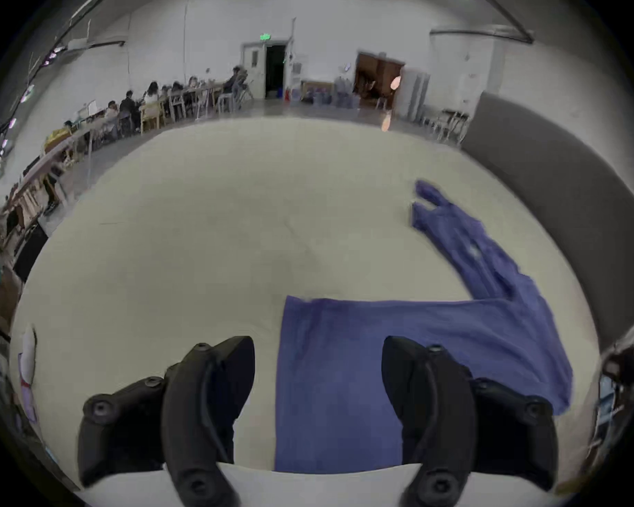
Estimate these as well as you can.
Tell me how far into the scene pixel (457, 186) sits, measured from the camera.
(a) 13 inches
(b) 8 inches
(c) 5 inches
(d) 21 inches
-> (d)
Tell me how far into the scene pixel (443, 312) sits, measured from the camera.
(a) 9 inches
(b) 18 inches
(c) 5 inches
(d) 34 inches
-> (a)
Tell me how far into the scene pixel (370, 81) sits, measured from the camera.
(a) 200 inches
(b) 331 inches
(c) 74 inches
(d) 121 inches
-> (a)
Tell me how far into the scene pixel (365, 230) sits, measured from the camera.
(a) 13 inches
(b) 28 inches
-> (a)
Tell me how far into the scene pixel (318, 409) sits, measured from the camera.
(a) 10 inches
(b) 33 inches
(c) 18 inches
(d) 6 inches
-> (d)
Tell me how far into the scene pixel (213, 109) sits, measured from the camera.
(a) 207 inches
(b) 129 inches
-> (b)
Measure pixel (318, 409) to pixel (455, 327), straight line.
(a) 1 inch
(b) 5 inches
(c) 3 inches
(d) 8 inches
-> (d)
